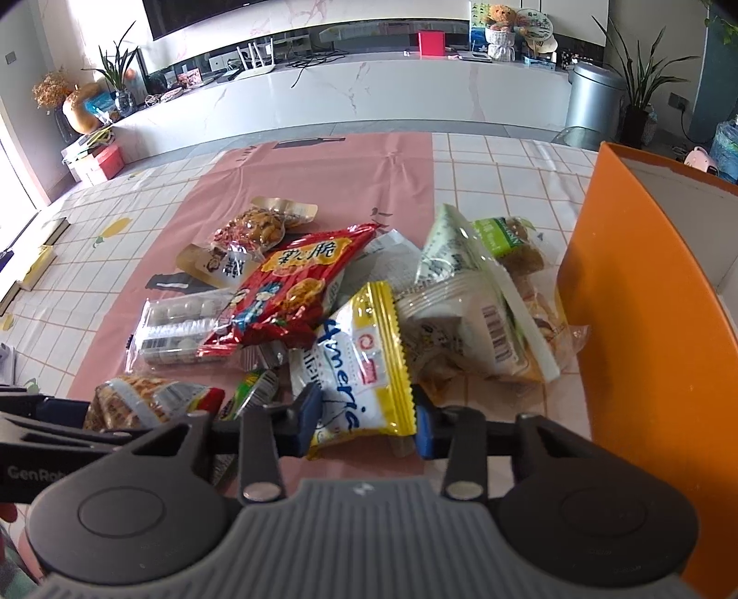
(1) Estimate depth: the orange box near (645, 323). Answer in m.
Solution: Maybe 0.122 m.
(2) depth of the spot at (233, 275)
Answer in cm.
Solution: The spot at (233, 275) sits about 26.8 cm away.
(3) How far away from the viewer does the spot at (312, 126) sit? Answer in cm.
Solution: I'd estimate 149.1 cm.
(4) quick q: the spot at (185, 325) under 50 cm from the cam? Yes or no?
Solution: yes
